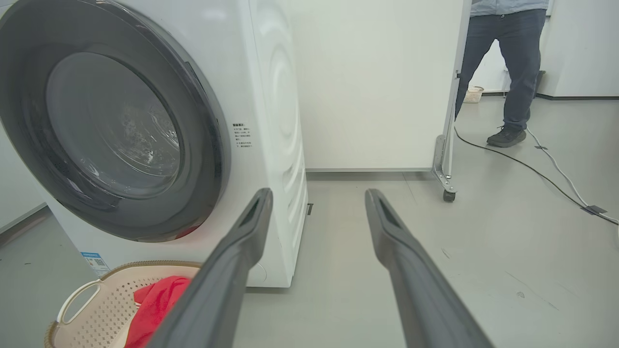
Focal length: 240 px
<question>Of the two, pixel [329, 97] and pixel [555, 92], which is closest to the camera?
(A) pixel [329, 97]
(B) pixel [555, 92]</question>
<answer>(A) pixel [329, 97]</answer>
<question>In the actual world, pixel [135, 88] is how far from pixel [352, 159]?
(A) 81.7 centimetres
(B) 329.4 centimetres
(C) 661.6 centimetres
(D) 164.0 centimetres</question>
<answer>(A) 81.7 centimetres</answer>
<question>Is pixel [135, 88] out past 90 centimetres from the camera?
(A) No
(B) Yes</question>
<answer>(A) No</answer>
